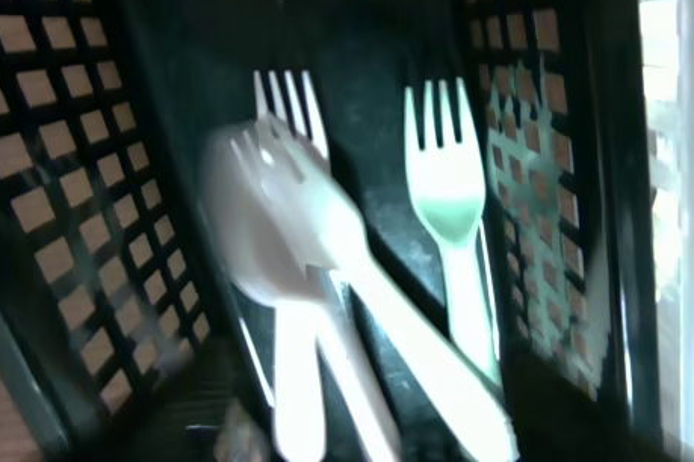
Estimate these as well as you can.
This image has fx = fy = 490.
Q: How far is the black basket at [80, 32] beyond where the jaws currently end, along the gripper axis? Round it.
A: About 6 cm, forward only.
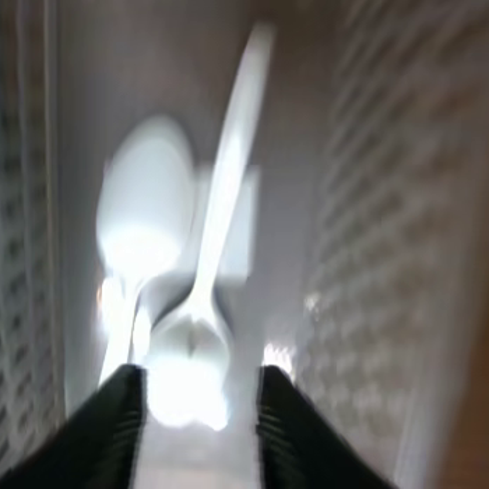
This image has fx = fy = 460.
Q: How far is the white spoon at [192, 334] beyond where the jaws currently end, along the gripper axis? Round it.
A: About 8 cm, forward only.
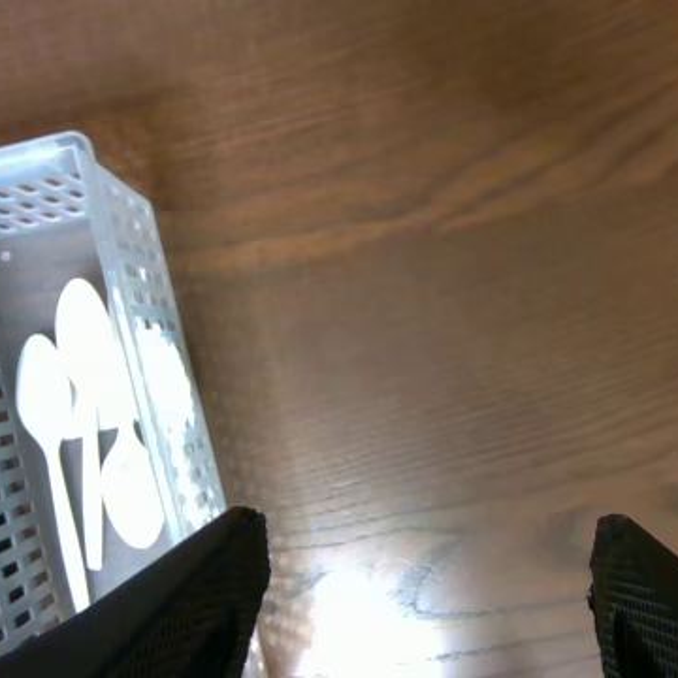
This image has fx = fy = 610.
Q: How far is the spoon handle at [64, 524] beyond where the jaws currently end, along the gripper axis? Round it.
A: About 20 cm, forward only.
